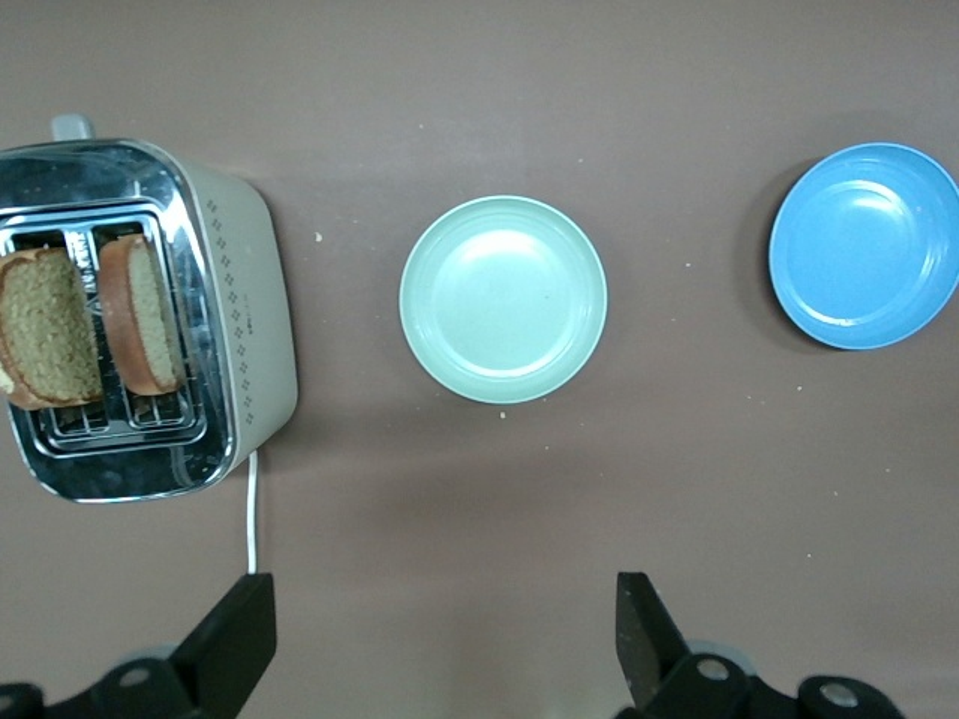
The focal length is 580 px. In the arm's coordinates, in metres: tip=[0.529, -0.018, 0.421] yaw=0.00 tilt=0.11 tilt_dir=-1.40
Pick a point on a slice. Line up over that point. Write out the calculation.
Slice: pixel (48, 343)
Spot straight below the gripper: (466, 346)
Error right in the picture ≈ -0.272 m
Error up in the picture ≈ 0.040 m
Picture right, in the arm's axes = (cos(yaw), sin(yaw)) = (cos(0.00), sin(0.00)) = (1.000, 0.000)
Picture up, in the arm's axes = (-sin(yaw), cos(yaw)) = (0.000, 1.000)
Move = error right * picture right + error up * picture up = -0.272 * (1.000, 0.000) + 0.040 * (0.000, 1.000) = (-0.272, 0.040) m
Target = tip + move = (0.529, -0.018) + (-0.272, 0.040) = (0.257, 0.022) m
Distance to move = sqrt((-0.272)^2 + 0.040^2) = 0.275 m
Lined up to begin with (within 0.02 m)? 0.275 >= 0.02, so no
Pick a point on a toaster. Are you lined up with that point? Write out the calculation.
Toaster: pixel (81, 190)
Spot straight below the gripper: (466, 346)
Error right in the picture ≈ -0.243 m
Error up in the picture ≈ 0.138 m
Picture right, in the arm's axes = (cos(yaw), sin(yaw)) = (cos(0.00), sin(0.00)) = (1.000, 0.000)
Picture up, in the arm's axes = (-sin(yaw), cos(yaw)) = (0.000, 1.000)
Move = error right * picture right + error up * picture up = -0.243 * (1.000, 0.000) + 0.138 * (0.000, 1.000) = (-0.243, 0.138) m
Target = tip + move = (0.529, -0.018) + (-0.243, 0.138) = (0.286, 0.120) m
Distance to move = sqrt((-0.243)^2 + 0.138^2) = 0.279 m
Lined up (within 0.02 m)? 0.279 >= 0.02, so no
